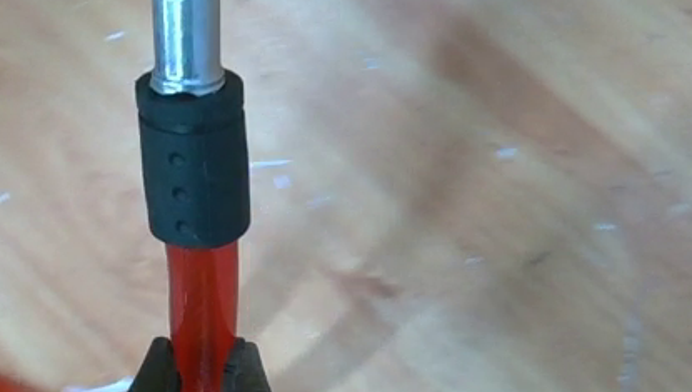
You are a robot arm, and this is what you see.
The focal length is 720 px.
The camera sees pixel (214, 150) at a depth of 104 mm.
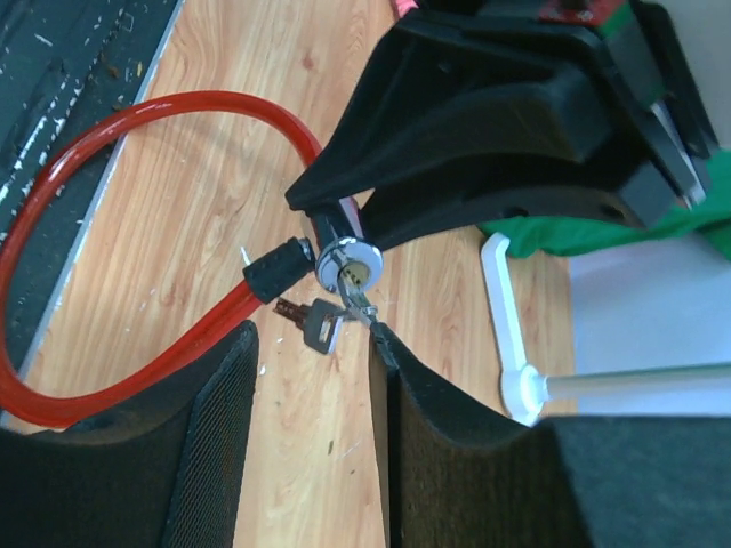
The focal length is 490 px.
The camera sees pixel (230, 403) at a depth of 103 mm.
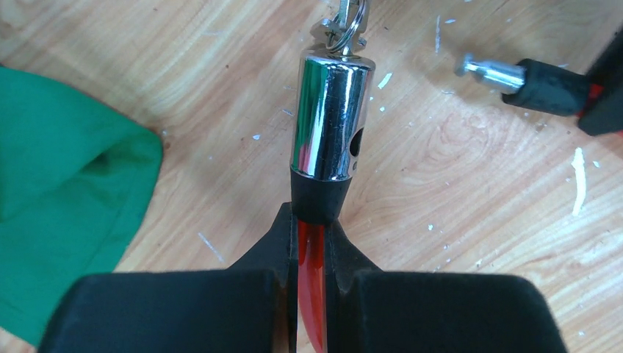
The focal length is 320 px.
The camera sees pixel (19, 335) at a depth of 213 mm.
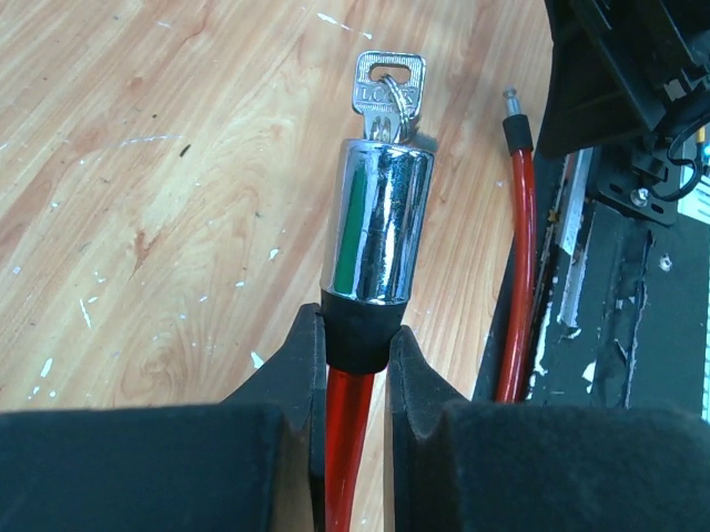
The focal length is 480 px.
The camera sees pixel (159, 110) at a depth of 296 mm.
